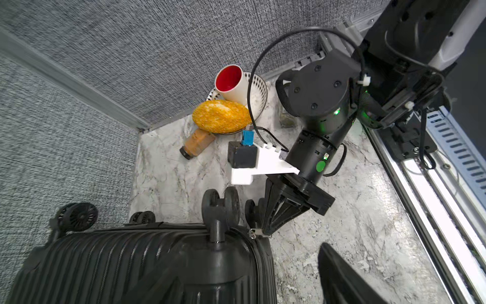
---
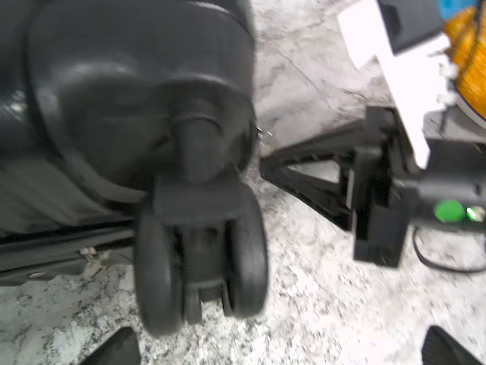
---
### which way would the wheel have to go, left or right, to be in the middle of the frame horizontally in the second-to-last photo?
right

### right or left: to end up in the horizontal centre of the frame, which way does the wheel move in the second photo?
right

